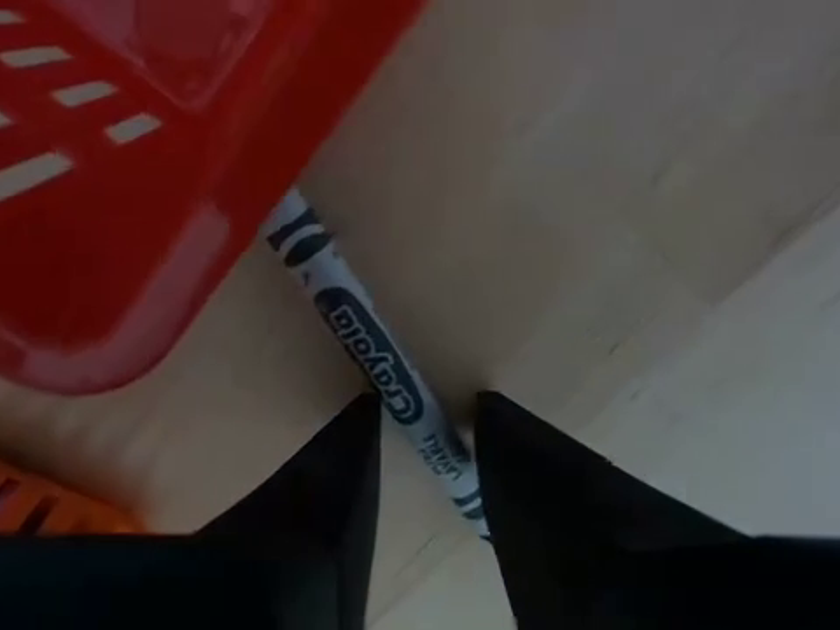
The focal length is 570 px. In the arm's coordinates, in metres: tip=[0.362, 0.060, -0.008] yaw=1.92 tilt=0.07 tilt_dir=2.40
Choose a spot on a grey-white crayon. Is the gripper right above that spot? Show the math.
Grey-white crayon: at (371, 357)
Where the gripper would land: (426, 413)
Gap right in the picture ≈ -0.011 m
Gap up in the picture ≈ 0.014 m
Picture right, in the arm's axes = (cos(yaw), sin(yaw)) = (cos(1.92), sin(1.92)) = (-0.342, 0.940)
Picture up, in the arm's axes = (-sin(yaw), cos(yaw)) = (-0.940, -0.342)
Move = gap right * picture right + gap up * picture up = -0.011 * (-0.342, 0.940) + 0.014 * (-0.940, -0.342) = (-0.009, -0.015) m
New position = tip + move = (0.362, 0.060) + (-0.009, -0.015) = (0.353, 0.045) m
Length of the move = sqrt((-0.009)^2 + (-0.015)^2) = 0.017 m
Lined up (within 0.02 m)? 0.017 < 0.02, so yes
